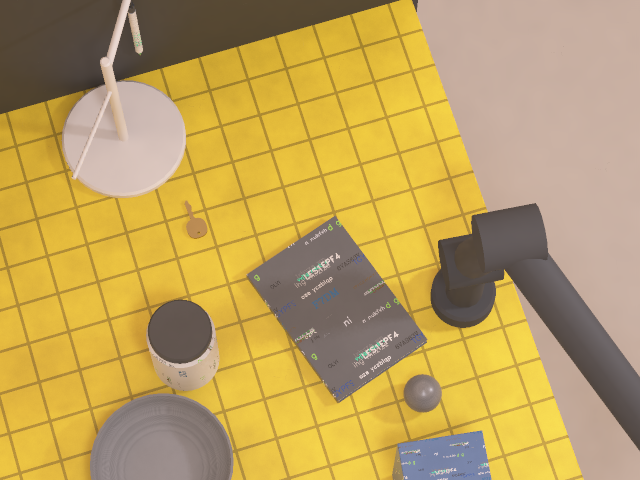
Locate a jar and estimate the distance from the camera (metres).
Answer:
[183,345], 2.372 metres

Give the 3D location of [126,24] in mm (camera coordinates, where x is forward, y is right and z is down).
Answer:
(2475, -233, -260)

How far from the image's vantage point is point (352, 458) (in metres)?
2.46

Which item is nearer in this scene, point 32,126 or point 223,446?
point 223,446

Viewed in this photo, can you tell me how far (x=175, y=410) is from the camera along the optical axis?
2.46 meters

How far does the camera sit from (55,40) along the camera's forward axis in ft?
8.06

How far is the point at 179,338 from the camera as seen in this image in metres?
2.37

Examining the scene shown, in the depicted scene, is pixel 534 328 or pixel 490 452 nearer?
pixel 490 452

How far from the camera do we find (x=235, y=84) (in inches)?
103.11

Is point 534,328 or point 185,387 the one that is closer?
point 185,387

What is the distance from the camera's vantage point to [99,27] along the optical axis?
8.071 ft

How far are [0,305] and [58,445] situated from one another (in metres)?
0.19

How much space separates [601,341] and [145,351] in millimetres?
651

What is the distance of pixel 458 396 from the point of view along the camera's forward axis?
8.169 ft

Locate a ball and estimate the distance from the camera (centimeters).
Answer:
(422, 393), 244.4 centimeters

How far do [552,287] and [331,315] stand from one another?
0.49 m

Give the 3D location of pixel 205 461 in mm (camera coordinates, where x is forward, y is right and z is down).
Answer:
(2457, -137, 265)

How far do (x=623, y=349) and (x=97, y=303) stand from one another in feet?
3.94

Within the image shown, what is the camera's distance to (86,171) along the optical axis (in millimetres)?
2566
